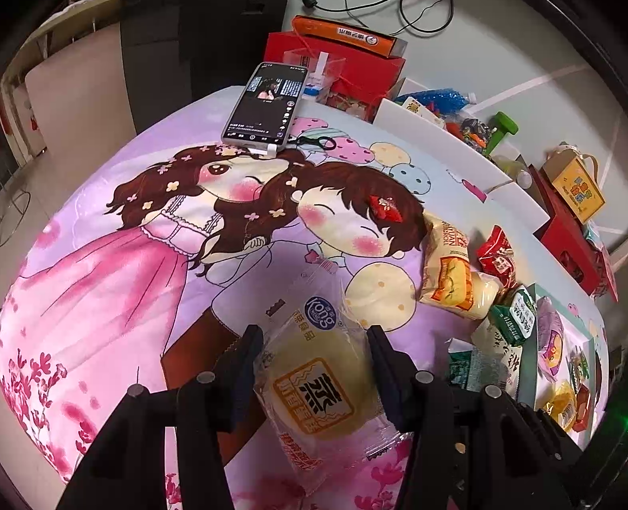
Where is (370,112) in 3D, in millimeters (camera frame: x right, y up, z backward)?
(125, 318, -471)

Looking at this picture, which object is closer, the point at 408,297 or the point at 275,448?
the point at 275,448

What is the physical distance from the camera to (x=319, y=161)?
26.4 centimetres

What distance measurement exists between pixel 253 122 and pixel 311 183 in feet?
0.365

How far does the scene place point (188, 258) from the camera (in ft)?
0.576

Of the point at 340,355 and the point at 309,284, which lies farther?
the point at 309,284

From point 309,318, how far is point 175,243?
0.137m

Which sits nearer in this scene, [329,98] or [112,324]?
[112,324]

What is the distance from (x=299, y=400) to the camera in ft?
0.303

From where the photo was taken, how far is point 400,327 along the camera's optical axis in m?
0.179

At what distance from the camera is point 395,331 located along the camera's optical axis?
0.581ft

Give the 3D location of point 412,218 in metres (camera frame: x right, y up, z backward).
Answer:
(0.106, 0.041, -0.249)

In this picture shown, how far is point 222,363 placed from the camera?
3.23 inches

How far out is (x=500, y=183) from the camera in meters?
0.340

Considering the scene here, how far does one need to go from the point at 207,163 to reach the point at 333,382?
9.17 inches

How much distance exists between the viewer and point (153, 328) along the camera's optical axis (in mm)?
141

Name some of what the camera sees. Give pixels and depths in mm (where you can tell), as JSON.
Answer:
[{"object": "clear-wrapped pale yellow cake packet", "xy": [321, 377]}, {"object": "pink-lilac cartoon-girl printed cloth", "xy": [113, 249], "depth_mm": 161}]

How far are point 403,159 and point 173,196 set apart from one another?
287mm
